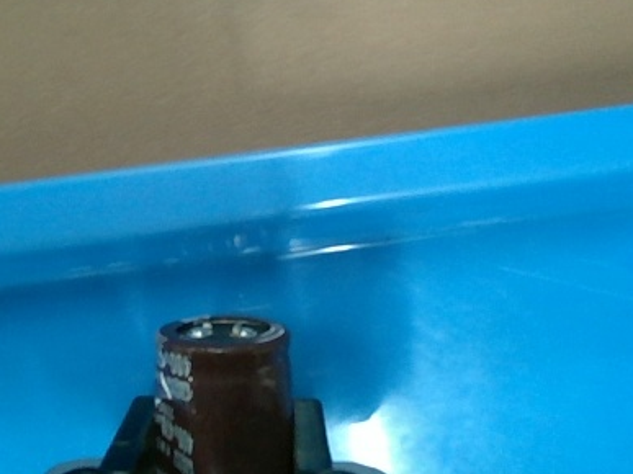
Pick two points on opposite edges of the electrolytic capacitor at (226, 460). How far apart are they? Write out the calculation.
Actual span: about 2.9 cm
Opposite edges: (154, 460), (293, 460)
Apparent span = 293 - 154 = 139 px
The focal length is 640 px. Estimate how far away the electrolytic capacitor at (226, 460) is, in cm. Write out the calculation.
Distance = focal length * actual span / apparent span = 640 * 2.9 / 139 = 13.4 cm
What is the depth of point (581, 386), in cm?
16.2
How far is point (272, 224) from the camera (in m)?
0.132
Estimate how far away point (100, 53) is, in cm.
15.6
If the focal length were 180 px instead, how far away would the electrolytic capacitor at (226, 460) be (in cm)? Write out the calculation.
Distance = focal length * actual span / apparent span = 180 * 2.9 / 139 = 3.8 cm
